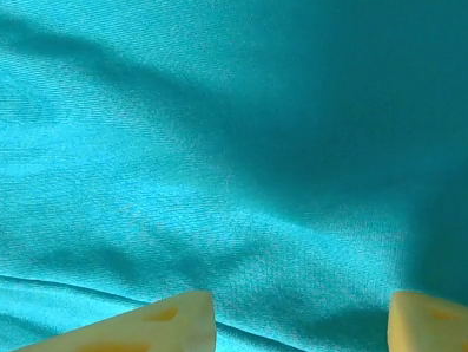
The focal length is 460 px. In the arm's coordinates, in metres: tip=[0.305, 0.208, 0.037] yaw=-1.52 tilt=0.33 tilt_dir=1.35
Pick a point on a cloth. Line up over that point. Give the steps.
Cloth: at (298, 86)
Where the gripper would land: (328, 251)
Error right in the image ≈ -0.007 m
Error up in the image ≈ 0.040 m
Image right, in the arm's axes = (cos(yaw), sin(yaw)) = (cos(-1.52), sin(-1.52)) = (0.051, -0.999)
Image up, in the arm's axes = (-sin(yaw), cos(yaw)) = (0.999, 0.051)
Move = error right × image right + error up × image up = -0.007 × (0.051, -0.999) + 0.040 × (0.999, 0.051) = (0.040, 0.009) m
Target = tip + move = (0.305, 0.208) + (0.040, 0.009) = (0.345, 0.217) m
Length of the move = √(0.040² + 0.009²) = 0.041 m
Lined up before moving (within 0.02 m)? 0.041 ≥ 0.02, so no
